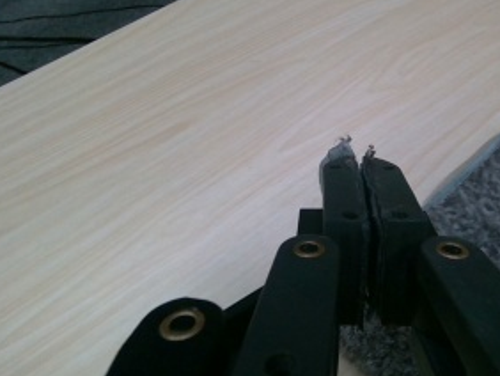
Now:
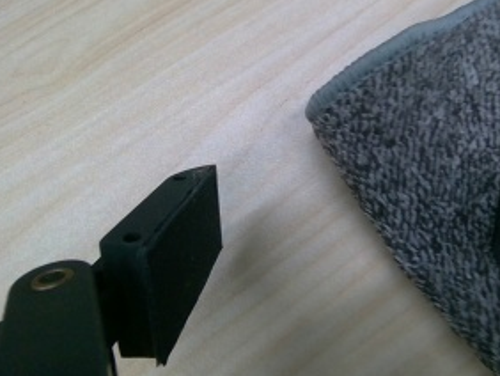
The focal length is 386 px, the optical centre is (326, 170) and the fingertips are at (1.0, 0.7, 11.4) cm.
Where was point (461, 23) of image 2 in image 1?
[438, 205]
